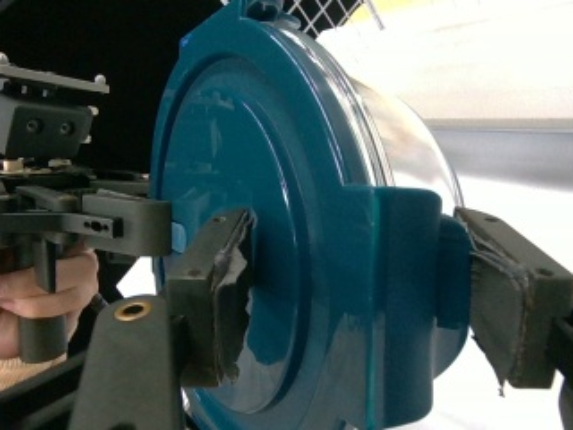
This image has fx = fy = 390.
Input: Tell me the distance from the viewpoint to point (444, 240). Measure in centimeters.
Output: around 7.9 centimeters
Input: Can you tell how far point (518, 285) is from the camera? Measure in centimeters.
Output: around 6.6 centimeters
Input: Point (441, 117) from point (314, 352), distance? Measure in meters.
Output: around 0.280 meters
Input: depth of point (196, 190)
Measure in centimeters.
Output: around 15.0 centimeters
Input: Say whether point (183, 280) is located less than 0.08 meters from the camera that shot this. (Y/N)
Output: Y
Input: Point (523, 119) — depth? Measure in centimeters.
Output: around 25.6 centimeters
